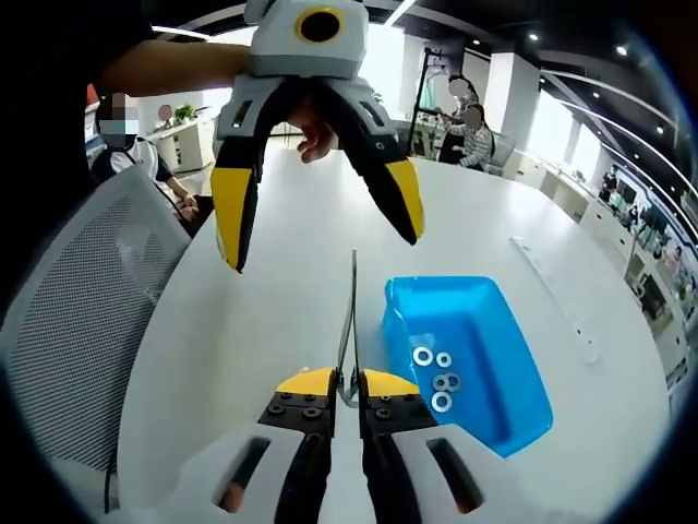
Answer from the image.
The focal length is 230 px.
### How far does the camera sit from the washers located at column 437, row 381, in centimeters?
About 17.7 centimeters.

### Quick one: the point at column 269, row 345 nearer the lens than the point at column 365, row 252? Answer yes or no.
Yes.

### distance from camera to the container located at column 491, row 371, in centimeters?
Somewhere near 18.0 centimeters.

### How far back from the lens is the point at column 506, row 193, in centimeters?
59.0 centimeters, roughly.

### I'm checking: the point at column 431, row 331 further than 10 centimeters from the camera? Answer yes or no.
Yes.

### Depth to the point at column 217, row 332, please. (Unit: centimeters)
I'd estimate 19.6 centimeters.

